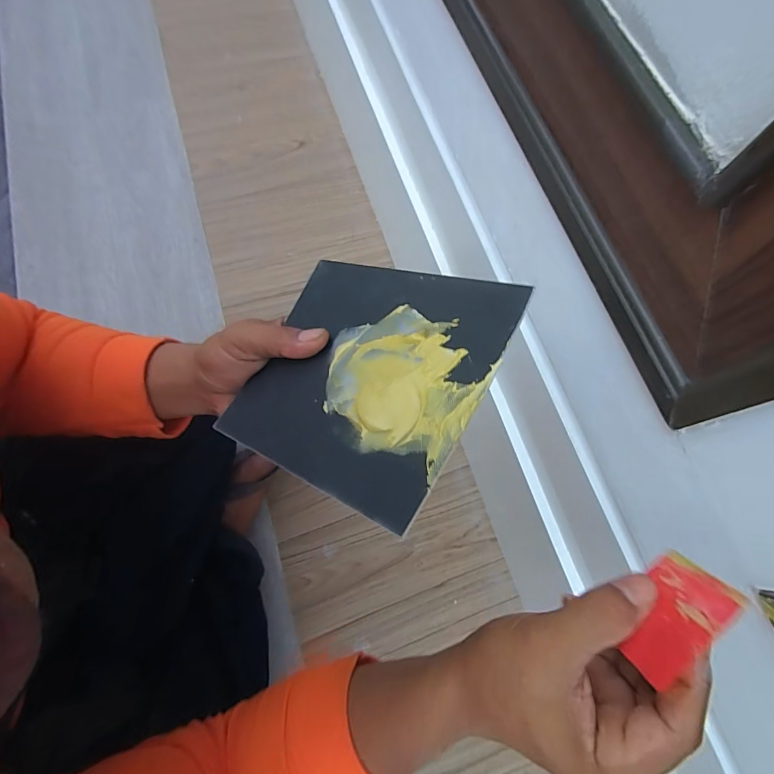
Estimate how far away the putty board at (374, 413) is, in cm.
26.5
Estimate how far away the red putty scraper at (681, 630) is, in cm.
20.7
